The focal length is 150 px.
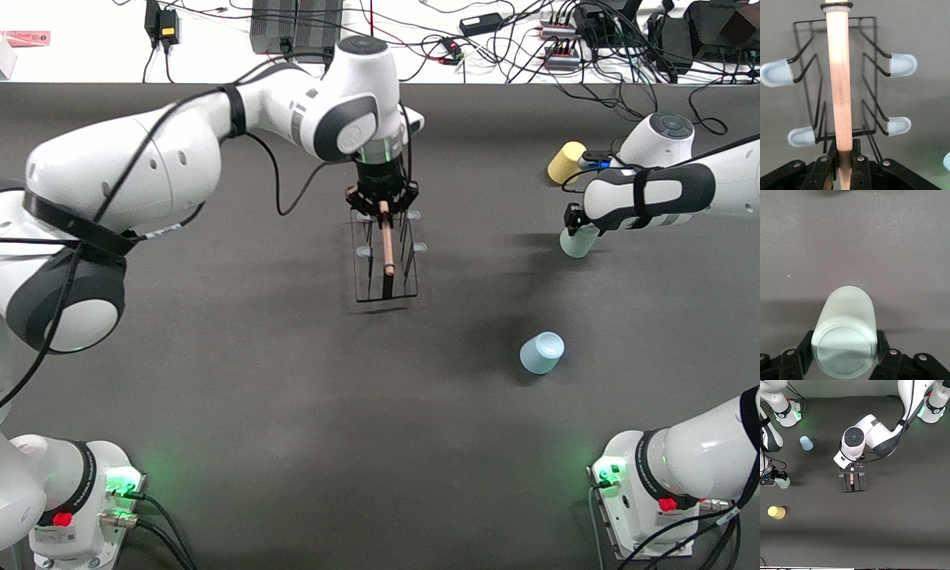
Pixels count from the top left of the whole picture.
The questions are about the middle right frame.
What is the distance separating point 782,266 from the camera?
19.6cm

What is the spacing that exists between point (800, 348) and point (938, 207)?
218mm

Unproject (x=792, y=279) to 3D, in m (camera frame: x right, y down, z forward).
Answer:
(-0.082, -0.007, 0.198)

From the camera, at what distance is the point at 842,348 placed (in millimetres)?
126

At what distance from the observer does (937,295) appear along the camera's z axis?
0.203 m

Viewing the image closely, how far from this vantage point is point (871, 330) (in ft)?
0.418

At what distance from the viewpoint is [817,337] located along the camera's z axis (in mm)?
125

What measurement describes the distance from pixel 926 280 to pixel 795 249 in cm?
17.4

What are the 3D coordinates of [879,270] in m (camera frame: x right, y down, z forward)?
(0.031, -0.019, 0.198)

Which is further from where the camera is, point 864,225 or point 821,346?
point 864,225

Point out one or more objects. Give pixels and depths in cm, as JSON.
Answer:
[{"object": "mint cup", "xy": [845, 342], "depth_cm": 12.5}]

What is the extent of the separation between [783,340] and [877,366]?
16.7cm

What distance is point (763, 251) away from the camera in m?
0.193

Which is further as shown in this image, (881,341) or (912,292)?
(912,292)

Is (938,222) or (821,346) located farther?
(938,222)

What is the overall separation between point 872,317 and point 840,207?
5.40 inches

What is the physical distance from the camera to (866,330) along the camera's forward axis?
125 millimetres

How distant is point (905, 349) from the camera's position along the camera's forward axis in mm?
213
